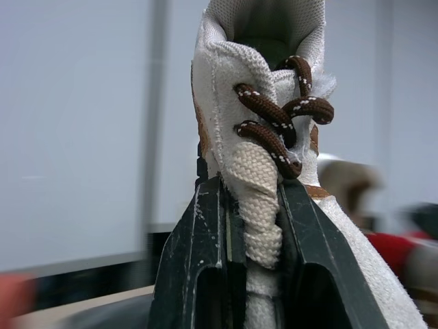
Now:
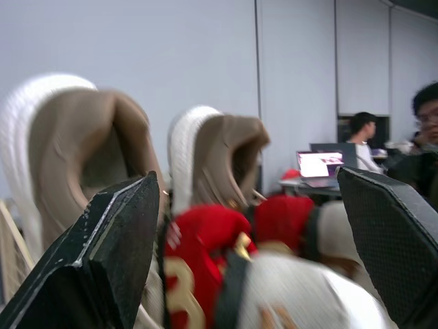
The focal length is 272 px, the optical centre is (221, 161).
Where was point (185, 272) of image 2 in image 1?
hidden
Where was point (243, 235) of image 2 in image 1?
hidden
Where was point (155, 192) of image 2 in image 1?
on the gripper
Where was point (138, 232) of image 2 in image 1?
on the gripper
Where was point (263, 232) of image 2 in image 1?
hidden
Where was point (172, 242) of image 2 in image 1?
hidden
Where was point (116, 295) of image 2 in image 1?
on the gripper
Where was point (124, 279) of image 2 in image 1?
on the gripper
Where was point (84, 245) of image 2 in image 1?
on the gripper
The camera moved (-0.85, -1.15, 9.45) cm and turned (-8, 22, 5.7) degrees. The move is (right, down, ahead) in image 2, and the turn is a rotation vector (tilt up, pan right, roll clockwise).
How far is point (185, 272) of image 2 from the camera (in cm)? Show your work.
Same point in image 1: hidden, so can't triangulate
Depth ≈ 18.5 cm
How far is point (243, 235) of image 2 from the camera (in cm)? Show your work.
Same point in image 1: hidden, so can't triangulate
Depth ≈ 20.1 cm
